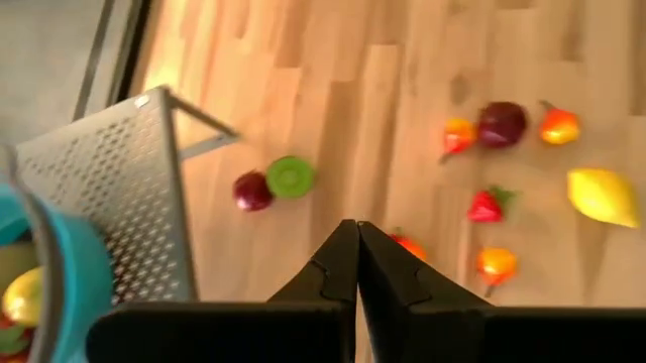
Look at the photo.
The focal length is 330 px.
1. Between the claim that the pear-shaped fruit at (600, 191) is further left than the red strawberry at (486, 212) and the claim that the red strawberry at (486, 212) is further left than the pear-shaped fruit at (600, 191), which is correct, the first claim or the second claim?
the second claim
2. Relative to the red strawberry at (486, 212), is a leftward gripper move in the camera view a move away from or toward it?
away from
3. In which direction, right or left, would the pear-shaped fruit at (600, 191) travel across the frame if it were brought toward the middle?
left
